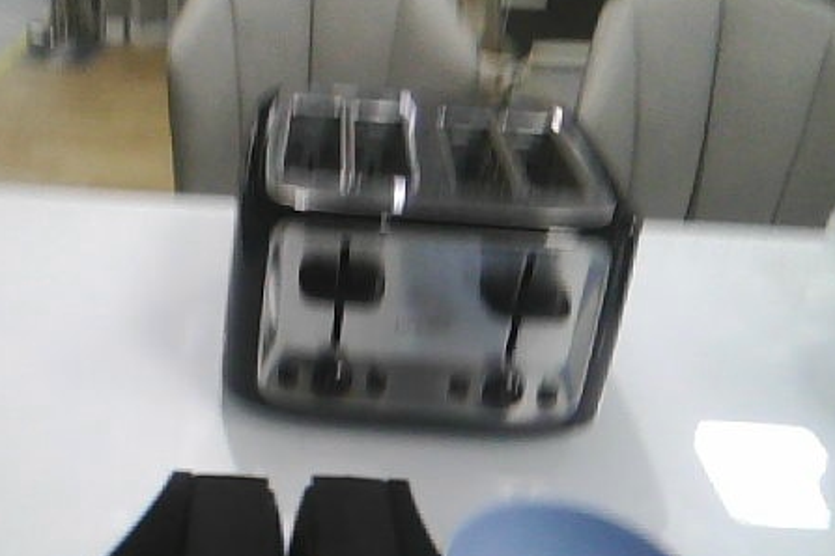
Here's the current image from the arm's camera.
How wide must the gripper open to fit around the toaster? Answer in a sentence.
That'd be about 24.6 cm.
